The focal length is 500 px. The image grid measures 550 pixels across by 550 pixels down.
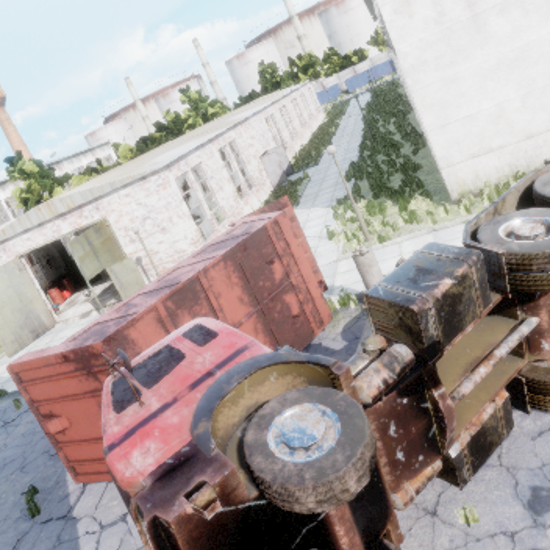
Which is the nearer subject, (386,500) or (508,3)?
(386,500)

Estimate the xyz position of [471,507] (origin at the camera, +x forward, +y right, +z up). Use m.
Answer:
(6.88, 2.34, -2.80)

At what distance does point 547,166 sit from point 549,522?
5200mm

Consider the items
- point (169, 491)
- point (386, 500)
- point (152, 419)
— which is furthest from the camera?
point (386, 500)

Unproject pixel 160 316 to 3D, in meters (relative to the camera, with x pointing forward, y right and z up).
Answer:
(9.76, -2.31, -0.78)

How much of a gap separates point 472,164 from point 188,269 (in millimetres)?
10334

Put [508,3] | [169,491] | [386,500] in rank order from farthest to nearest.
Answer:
1. [508,3]
2. [386,500]
3. [169,491]

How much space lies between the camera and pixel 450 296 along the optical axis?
6.43 meters

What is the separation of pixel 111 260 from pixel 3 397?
22.1ft

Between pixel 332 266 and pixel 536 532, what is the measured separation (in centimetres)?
1058

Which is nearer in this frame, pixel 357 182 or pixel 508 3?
pixel 508 3

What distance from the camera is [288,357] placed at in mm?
6048

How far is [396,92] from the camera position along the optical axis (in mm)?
51103

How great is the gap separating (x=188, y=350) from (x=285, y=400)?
179 cm

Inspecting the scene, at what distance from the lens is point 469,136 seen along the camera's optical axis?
16.1 metres

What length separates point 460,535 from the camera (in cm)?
688

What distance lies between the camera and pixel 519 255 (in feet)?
22.5

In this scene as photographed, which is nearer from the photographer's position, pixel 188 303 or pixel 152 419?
pixel 152 419

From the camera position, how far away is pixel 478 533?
6.81m

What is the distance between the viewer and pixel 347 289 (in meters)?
14.5

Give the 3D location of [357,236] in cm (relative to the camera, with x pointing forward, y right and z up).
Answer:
(1731, 264, 139)

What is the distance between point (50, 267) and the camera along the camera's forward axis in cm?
2898

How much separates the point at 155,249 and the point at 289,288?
35.3 ft
